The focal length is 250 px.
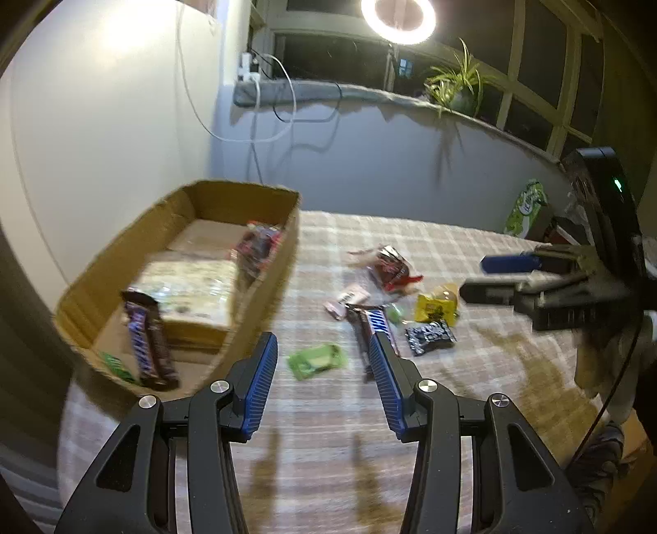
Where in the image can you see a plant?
(455, 86)

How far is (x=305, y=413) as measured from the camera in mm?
167

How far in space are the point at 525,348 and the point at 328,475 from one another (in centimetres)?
26.0

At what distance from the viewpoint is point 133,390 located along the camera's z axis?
102 millimetres

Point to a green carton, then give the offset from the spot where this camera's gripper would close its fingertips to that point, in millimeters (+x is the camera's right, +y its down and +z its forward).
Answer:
(528, 208), offset (826, -298, 615)

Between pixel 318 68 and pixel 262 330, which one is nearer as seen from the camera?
pixel 262 330

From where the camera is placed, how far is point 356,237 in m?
0.341

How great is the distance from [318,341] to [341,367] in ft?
0.108

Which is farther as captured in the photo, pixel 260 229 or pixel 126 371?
pixel 260 229

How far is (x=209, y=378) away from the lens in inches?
4.71

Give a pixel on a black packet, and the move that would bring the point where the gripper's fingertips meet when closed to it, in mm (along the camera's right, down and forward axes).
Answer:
[428, 334], offset (101, 23, 92)

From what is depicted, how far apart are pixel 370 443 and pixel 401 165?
0.778 meters

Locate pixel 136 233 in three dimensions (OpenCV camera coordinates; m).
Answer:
(-0.209, -0.046, 0.225)

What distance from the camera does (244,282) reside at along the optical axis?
221 mm

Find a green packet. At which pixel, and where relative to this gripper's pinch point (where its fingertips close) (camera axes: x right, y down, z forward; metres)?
[316, 359], offset (-0.005, 0.035, 0.068)

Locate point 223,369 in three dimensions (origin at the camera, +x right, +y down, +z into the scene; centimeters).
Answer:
(-6.1, 5.9, 13.8)

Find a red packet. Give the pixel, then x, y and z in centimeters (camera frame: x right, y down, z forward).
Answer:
(258, 247), at (-6.1, -2.5, 23.3)

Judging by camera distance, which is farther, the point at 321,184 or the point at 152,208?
the point at 321,184

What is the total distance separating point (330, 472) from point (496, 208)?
1083 millimetres

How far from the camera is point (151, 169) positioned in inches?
12.32

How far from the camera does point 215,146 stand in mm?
604

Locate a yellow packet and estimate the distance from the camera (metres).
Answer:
(437, 307), 0.242 metres

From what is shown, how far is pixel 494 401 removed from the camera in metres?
0.061
